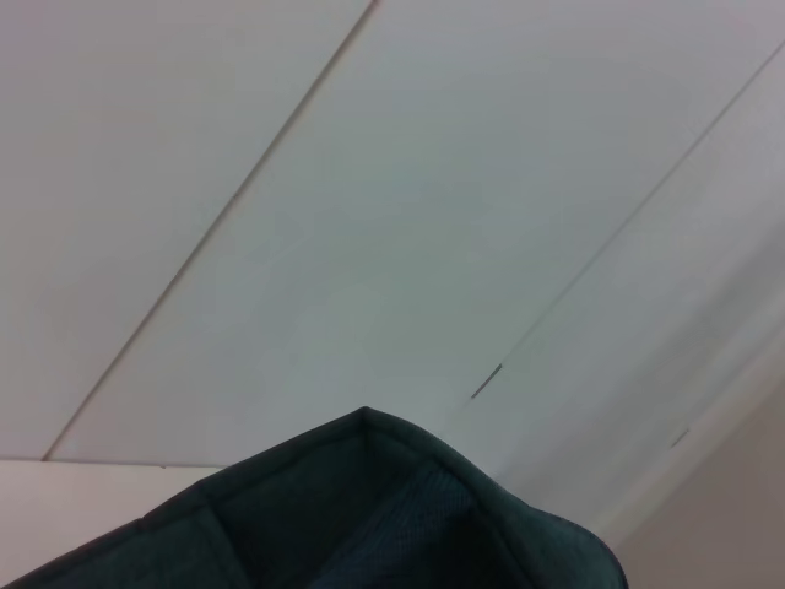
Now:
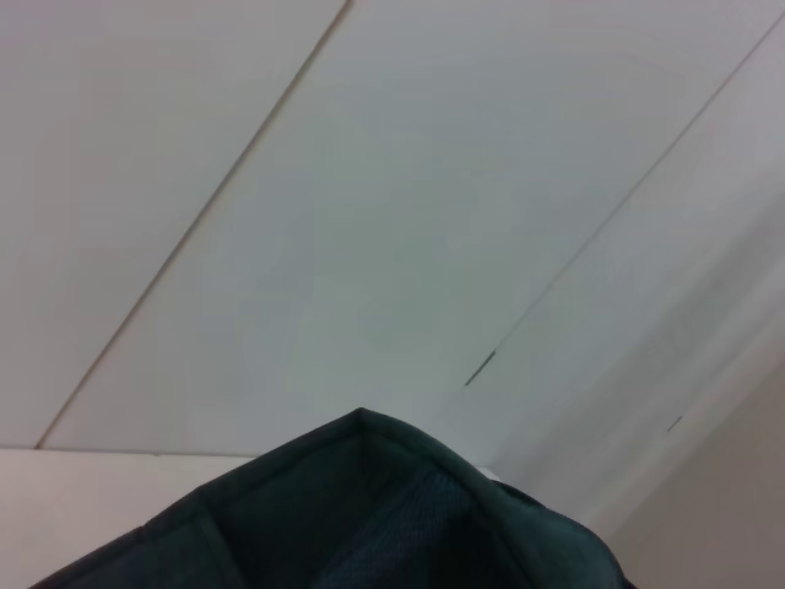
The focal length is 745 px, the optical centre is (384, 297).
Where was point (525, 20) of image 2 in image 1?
[536, 37]
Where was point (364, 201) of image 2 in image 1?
[373, 216]
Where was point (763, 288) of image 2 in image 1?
[771, 302]
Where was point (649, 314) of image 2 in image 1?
[657, 328]
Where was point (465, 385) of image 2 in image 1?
[471, 398]
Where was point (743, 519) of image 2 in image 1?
[750, 533]
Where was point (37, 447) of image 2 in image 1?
[44, 458]
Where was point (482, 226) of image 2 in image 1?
[490, 240]
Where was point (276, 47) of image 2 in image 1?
[288, 64]
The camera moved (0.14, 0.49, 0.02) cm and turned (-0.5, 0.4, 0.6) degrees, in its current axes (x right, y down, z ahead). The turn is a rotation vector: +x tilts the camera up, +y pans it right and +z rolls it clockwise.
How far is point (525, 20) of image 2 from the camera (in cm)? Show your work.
Same point in image 1: (536, 37)
Lens distortion: small
Without the rotation = (536, 37) rotated by (0.5, -0.4, -0.6) degrees = (528, 28)
Parallax in y = 28 - 20 = 8 px, too small to triangulate
Estimated depth ≈ 42.4 cm
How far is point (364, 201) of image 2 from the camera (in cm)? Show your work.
Same point in image 1: (373, 216)
Lens distortion: small
Without the rotation = (373, 216) rotated by (0.5, -0.4, -0.6) degrees = (367, 210)
Parallax in y = 210 - 201 = 9 px, too small to triangulate
Estimated depth ≈ 44.8 cm
